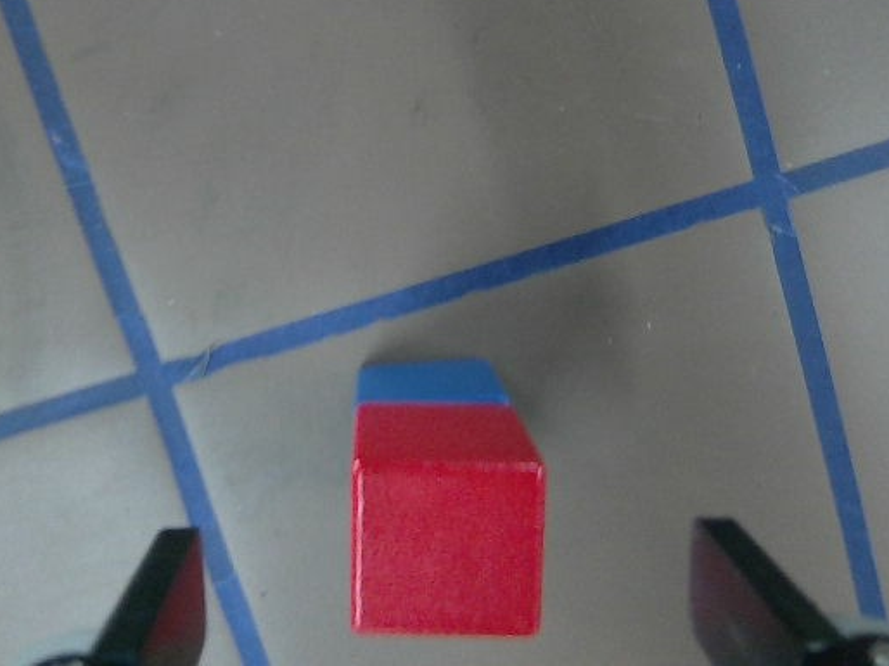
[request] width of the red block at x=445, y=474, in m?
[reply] Around 0.047 metres across.
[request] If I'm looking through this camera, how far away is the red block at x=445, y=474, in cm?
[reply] I'd say 19.8 centimetres.
